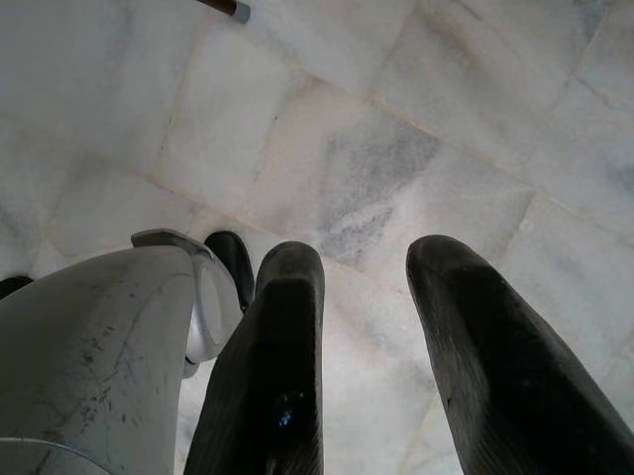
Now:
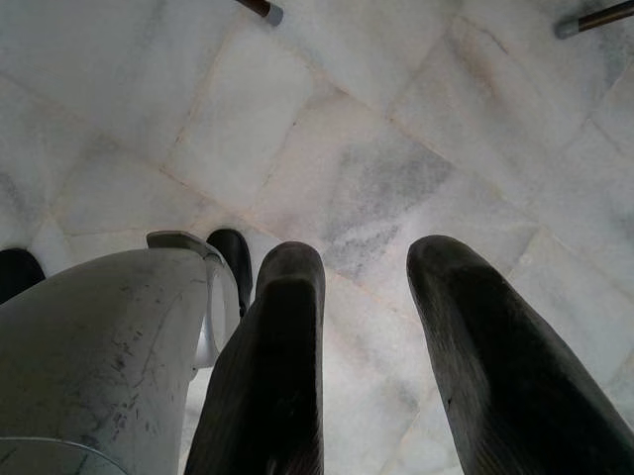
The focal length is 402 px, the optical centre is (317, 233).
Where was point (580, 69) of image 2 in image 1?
[556, 27]
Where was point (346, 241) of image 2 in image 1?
[342, 229]
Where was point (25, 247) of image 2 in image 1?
[26, 274]
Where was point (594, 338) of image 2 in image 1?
[606, 296]
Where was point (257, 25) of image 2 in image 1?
[226, 24]
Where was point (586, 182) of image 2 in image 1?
[578, 140]
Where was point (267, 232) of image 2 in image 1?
[263, 229]
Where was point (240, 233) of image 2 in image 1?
[235, 233]
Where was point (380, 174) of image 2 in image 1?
[368, 157]
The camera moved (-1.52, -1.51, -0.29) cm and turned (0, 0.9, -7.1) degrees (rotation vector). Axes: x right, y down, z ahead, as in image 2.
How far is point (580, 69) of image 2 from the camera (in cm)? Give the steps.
In image 1: (556, 27)
Lens distortion: small
Corrected for the turn = (556, 27) rotated by (0, -0.9, 7.1) degrees = (571, 59)
Disparity in y = 59 - 69 = -10 px
Pixels from centre = 59 - 233 = -174 px
Depth = (focal length · move down - pixels from centre · move ahead) / disparity = (402 · (-1.51) - (-174) · (-0.29)) / (-10) = (-607.02 - 50.46) / (-10) = -657.48 / (-10) = 65.7 cm
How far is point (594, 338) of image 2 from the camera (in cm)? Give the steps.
In image 1: (606, 296)
Lens distortion: small
Corrected for the turn = (606, 296) rotated by (0, -0.9, 7.1) degrees = (587, 330)
Disparity in y = 330 - 338 = -8 px, too small to triangulate
Depth by eye ≈ 70.2 cm
